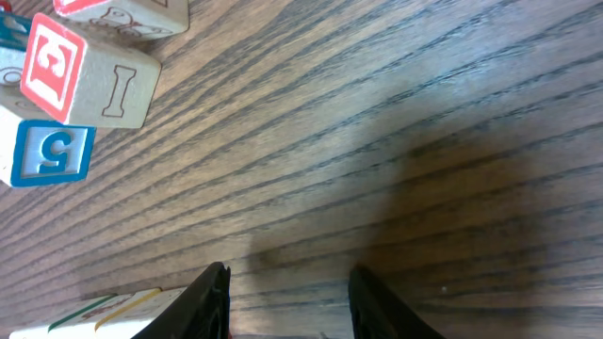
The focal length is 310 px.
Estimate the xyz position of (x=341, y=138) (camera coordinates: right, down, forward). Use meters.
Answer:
(0.013, -0.009, 0.097)

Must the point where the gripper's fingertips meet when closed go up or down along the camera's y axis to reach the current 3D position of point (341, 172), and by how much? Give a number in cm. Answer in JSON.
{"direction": "up", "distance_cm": 3.3}

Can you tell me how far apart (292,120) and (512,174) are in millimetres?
65

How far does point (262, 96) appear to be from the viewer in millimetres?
107

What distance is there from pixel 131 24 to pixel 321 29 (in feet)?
0.23

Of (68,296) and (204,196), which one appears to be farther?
(68,296)

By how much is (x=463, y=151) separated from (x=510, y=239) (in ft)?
0.09

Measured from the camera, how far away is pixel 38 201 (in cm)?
16.6

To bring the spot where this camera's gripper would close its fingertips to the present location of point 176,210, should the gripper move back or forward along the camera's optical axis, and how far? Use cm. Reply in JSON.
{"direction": "forward", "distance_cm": 3.2}

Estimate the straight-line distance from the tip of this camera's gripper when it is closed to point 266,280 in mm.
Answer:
21

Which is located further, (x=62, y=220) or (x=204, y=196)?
(x=62, y=220)

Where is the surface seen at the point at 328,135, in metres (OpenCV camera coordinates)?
(0.009, -0.011, 0.098)

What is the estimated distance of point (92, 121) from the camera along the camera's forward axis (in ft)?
0.36

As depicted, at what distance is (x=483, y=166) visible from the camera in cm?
8.2

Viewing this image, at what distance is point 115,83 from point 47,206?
0.10 meters

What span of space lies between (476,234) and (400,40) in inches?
2.31

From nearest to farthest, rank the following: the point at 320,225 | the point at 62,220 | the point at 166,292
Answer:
the point at 320,225 < the point at 166,292 < the point at 62,220

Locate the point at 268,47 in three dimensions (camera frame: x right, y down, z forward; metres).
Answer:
(-0.010, -0.041, 0.104)

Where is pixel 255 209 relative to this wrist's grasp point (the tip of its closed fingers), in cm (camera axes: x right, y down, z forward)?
(-1.5, -2.0, 1.6)

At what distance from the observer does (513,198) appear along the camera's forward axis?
80 mm

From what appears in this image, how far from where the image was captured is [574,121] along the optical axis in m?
0.07

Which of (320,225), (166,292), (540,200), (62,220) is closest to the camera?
(540,200)

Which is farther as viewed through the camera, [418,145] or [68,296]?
[68,296]

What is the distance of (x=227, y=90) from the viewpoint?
0.11 m

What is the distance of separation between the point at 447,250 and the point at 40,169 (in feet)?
0.52

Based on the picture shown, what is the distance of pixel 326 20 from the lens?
0.315ft

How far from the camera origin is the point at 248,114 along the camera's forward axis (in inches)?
4.31
